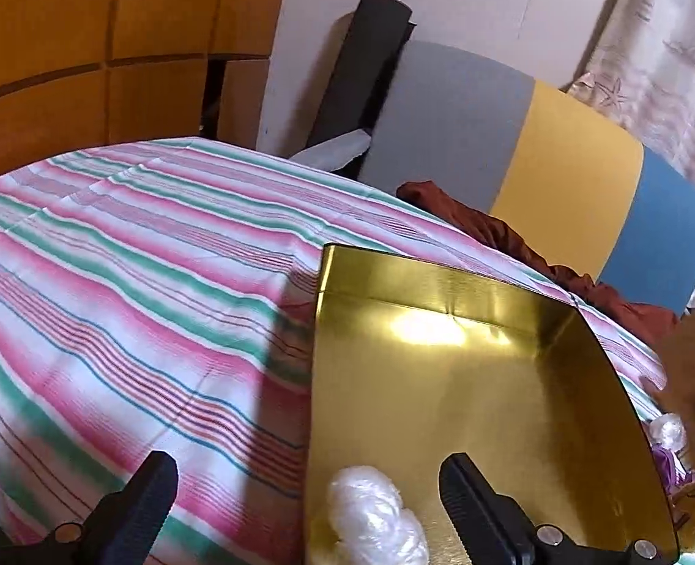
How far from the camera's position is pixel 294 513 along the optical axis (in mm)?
170

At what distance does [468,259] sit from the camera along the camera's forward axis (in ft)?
1.536

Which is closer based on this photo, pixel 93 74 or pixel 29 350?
pixel 29 350

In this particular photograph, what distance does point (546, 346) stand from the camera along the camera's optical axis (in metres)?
0.363

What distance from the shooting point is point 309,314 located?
1.004ft

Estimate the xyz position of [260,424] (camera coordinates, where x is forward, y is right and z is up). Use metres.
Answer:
(0.211, -0.052, -0.085)

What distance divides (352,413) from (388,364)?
5.8cm

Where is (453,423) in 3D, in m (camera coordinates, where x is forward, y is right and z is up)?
(0.250, 0.078, -0.098)

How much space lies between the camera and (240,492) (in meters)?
0.172

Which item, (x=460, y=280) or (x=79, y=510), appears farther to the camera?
(x=460, y=280)

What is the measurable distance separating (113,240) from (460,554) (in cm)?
40.1

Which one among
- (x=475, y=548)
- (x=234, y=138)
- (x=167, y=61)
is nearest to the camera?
(x=475, y=548)

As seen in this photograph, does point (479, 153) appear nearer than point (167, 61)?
No

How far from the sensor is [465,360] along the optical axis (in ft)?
1.014

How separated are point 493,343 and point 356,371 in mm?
152

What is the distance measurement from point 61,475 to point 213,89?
111.2 centimetres

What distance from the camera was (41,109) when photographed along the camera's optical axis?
1.592 ft

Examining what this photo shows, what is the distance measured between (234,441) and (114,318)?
5.55 inches

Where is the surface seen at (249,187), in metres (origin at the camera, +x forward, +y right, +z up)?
(0.496, -0.129, 0.134)

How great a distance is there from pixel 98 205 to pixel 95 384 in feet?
0.932

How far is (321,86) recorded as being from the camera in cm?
122.2

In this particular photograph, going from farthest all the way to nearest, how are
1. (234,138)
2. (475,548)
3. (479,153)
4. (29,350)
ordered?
1. (234,138)
2. (479,153)
3. (29,350)
4. (475,548)

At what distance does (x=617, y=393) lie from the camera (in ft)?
0.855
